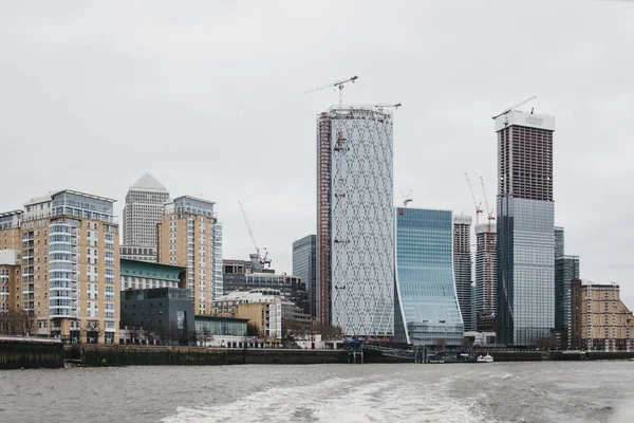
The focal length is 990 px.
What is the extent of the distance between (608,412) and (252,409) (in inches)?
1059

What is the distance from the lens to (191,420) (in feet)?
210

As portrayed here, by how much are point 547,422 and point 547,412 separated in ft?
24.4

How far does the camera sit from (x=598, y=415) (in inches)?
2879

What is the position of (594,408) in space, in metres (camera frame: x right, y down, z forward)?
(22.03, 15.65, 78.31)

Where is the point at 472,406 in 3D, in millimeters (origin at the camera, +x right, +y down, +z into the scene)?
(12229, 15297, 77375)

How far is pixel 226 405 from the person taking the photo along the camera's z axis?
244ft

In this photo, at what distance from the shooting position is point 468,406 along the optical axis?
3039 inches

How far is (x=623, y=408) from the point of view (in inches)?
3088

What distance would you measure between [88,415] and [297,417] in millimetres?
15611

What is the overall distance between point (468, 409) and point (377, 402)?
8435mm

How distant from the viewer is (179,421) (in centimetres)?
6362

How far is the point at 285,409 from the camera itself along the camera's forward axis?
230 ft

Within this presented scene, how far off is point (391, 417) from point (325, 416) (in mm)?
4431

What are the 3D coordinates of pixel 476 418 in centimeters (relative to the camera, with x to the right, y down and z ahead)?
(1087, 1411, 6738)

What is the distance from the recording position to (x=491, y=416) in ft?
229

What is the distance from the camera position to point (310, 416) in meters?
66.1

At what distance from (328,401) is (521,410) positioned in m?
15.1
